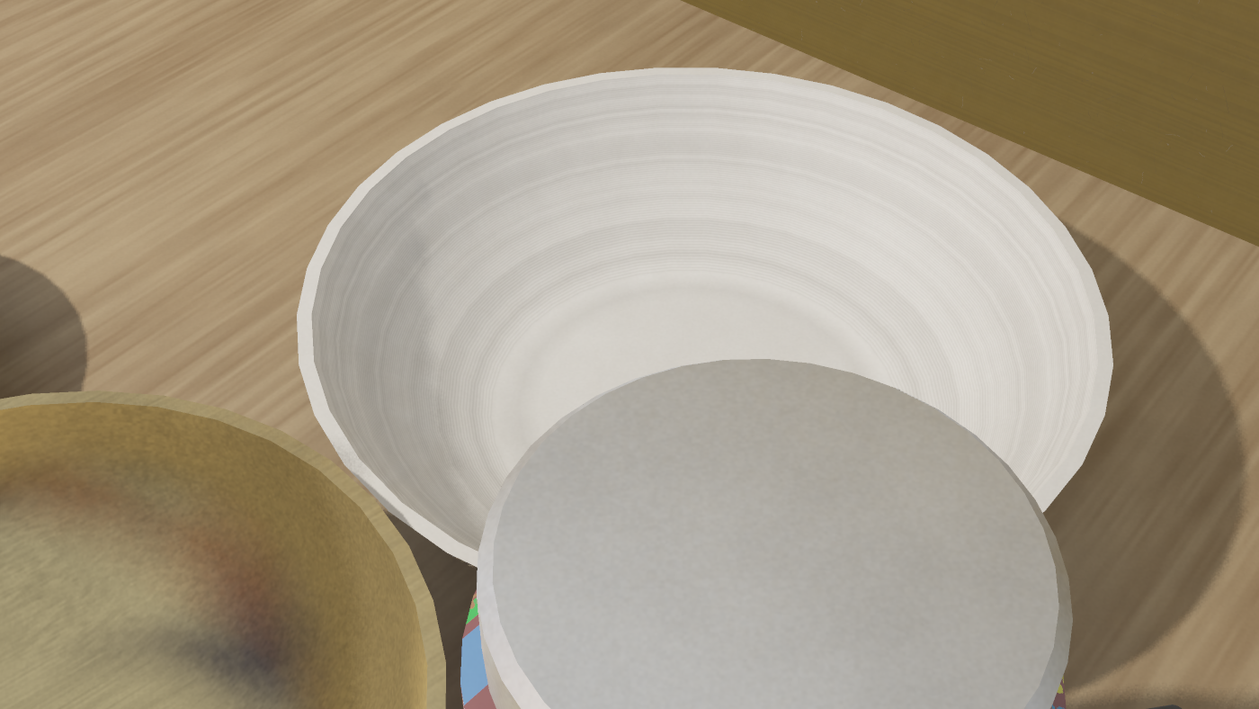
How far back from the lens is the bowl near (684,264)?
37.0 cm.
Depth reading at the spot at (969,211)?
34.8 cm.
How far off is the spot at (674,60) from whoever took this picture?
44.5 cm.
